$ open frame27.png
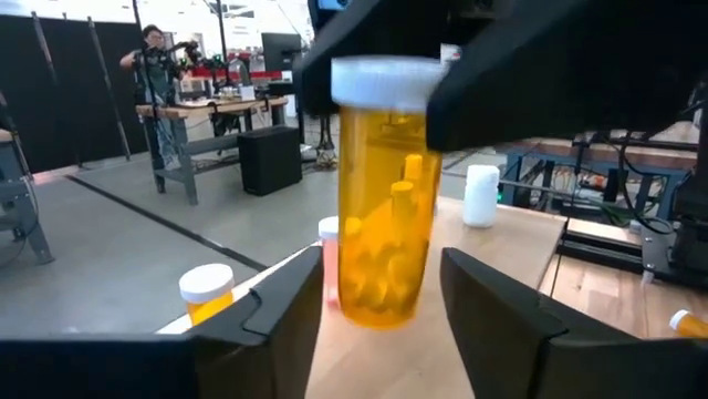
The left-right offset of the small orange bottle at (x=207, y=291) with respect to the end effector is 8.4 centimetres left.
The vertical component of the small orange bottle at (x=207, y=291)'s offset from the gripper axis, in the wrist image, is 4.6 centimetres down.
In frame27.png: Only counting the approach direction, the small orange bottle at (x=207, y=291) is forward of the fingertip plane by 5.5 centimetres.
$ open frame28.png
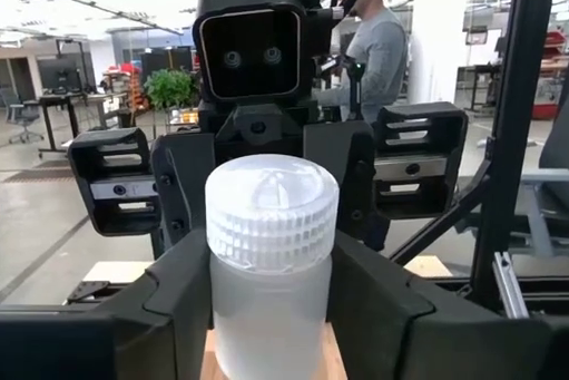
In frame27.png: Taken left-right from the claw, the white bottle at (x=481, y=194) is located 11.8 centimetres right.
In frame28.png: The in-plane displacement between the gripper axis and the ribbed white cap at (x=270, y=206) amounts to 0.3 centimetres left and 2.3 centimetres up.
